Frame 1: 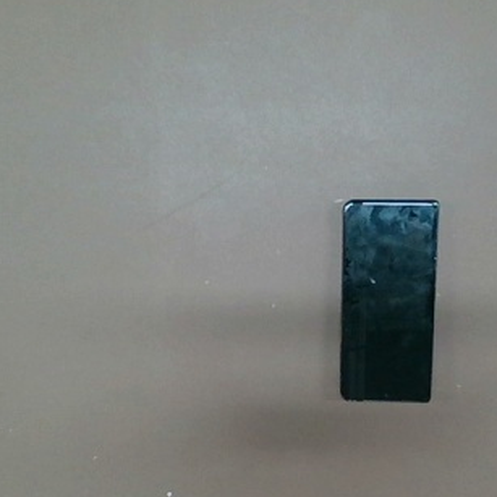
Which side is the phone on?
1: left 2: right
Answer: 2
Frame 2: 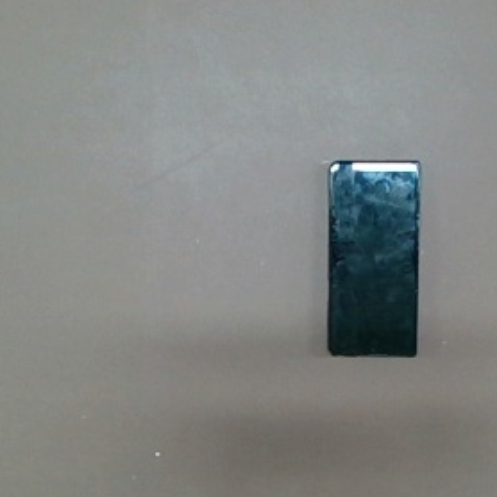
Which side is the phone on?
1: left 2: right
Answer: 2
